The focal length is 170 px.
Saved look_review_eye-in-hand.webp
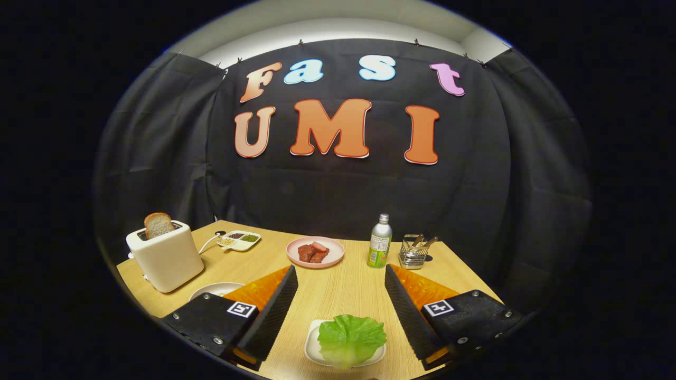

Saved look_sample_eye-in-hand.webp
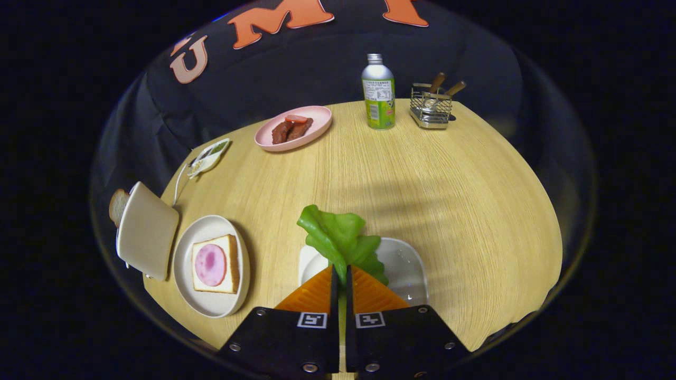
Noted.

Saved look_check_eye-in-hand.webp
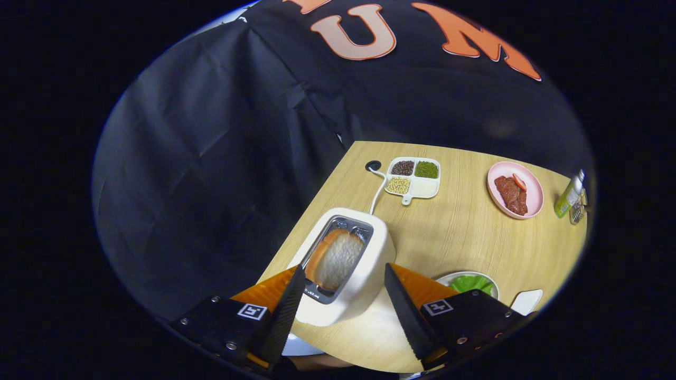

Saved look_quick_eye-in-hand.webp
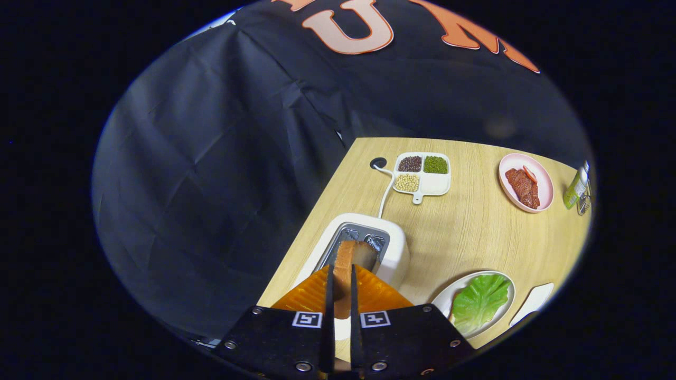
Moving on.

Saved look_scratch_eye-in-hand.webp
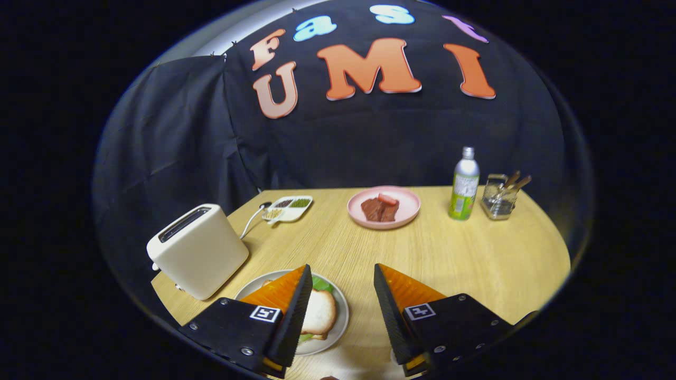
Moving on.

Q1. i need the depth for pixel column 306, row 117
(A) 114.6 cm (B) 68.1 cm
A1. B

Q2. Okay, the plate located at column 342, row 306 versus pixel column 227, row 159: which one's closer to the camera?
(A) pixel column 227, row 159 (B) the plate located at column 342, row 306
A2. B

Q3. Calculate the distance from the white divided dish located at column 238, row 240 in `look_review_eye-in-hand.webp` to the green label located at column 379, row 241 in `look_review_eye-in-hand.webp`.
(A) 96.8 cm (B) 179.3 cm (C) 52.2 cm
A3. C

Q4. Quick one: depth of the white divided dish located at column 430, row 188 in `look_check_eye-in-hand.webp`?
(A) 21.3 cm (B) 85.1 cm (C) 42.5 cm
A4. C

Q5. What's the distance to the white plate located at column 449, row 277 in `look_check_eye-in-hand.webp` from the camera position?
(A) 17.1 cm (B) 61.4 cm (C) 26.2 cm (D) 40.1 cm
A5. C

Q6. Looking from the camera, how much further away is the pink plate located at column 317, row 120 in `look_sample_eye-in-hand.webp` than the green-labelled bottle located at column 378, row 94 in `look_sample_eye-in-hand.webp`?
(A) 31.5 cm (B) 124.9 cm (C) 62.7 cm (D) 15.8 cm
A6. D

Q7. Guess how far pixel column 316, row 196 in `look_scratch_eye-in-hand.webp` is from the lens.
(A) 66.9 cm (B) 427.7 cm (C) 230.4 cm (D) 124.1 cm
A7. A

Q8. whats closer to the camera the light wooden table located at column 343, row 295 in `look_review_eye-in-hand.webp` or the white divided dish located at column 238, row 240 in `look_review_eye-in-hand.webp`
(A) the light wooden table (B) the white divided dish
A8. A

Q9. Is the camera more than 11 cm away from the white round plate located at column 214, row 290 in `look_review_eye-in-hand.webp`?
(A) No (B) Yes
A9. B

